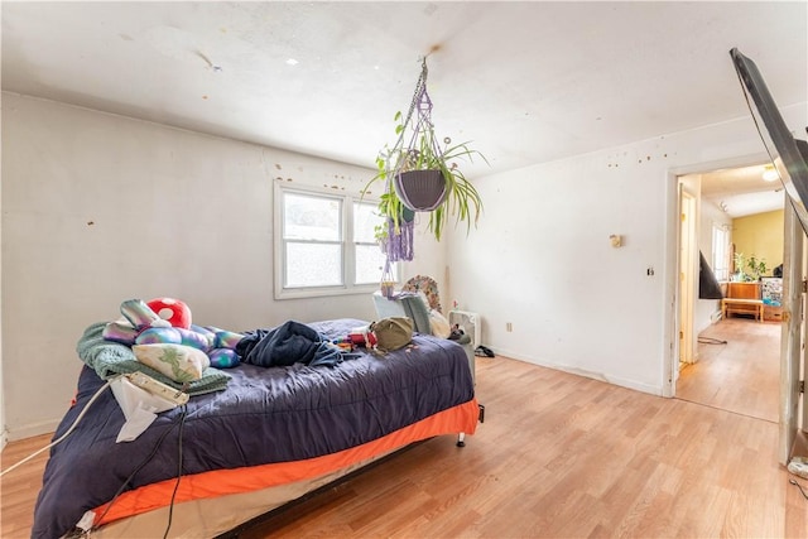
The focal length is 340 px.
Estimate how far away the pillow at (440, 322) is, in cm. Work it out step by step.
Opposite edges: (434, 309), (440, 338)
Real size ≈ 24.4 cm
Apparent size = √((440 - 434)² + (338 - 309)²) = 30 px
Depth = focal length × real size / apparent size = 340 × 24.4 / 30 = 276.5 cm
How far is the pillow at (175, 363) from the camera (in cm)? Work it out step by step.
Opposite edges: (133, 352), (209, 365)
Real size ≈ 33.9 cm
Apparent size = √((209 - 133)² + (365 - 352)²) = 77 px
Depth = focal length × real size / apparent size = 340 × 33.9 / 77 = 149.7 cm
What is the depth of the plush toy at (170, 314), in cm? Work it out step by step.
Opposite edges: (148, 300), (191, 327)
Real size ≈ 31.9 cm
Apparent size = √((191 - 148)² + (327 - 300)²) = 51 px
Depth = focal length × real size / apparent size = 340 × 31.9 / 51 = 212.7 cm
